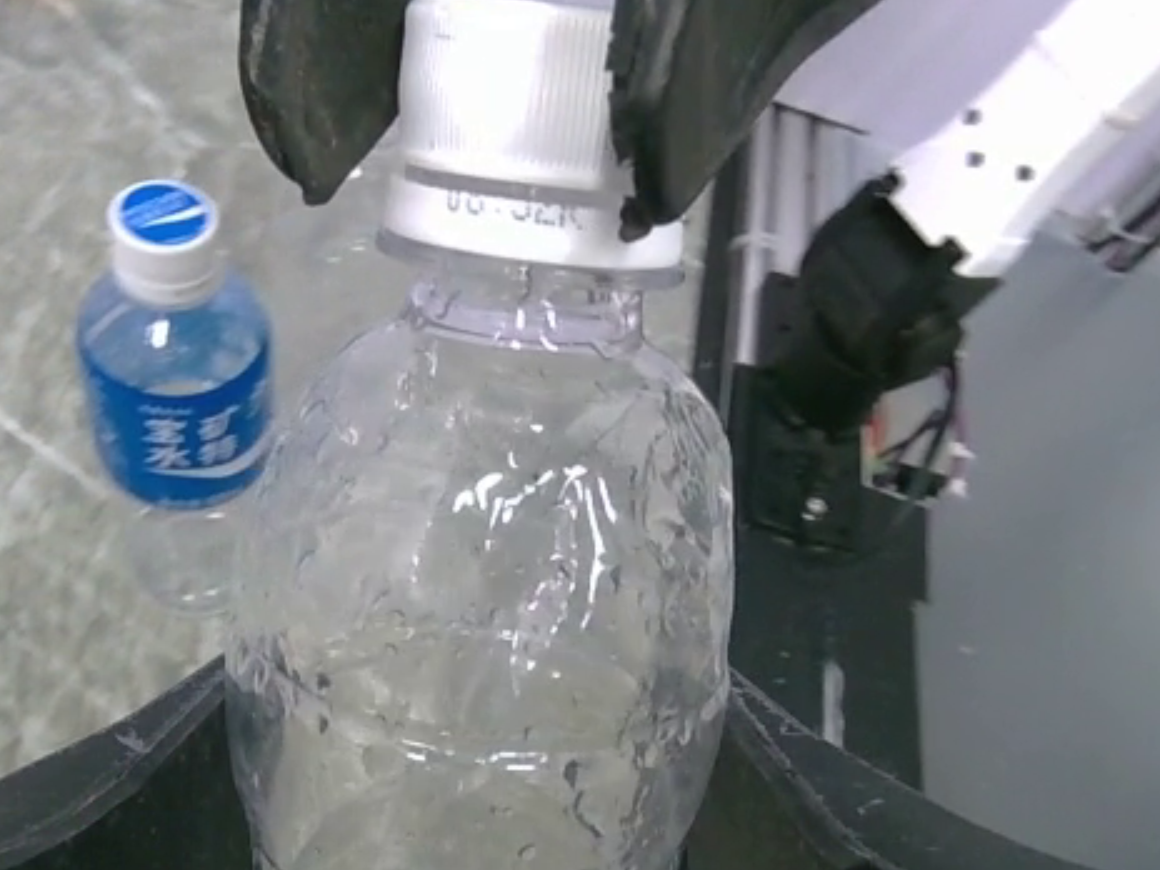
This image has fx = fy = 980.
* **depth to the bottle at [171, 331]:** 11.7 inches
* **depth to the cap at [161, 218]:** 11.0 inches
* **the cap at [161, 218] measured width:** 1.1 inches
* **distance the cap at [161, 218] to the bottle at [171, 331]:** 1.3 inches
